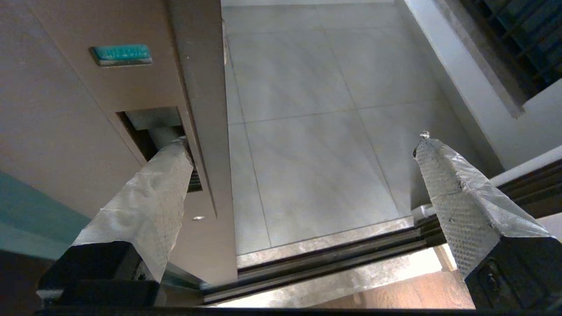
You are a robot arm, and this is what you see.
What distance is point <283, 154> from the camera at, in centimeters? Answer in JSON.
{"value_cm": 130.4}
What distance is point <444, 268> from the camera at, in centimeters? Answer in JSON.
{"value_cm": 115.4}
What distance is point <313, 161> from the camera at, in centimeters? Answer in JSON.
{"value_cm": 131.1}
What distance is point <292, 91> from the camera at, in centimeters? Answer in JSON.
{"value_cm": 144.7}
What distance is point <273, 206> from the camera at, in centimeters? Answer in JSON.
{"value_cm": 120.4}
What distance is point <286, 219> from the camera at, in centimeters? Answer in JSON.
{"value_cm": 119.1}
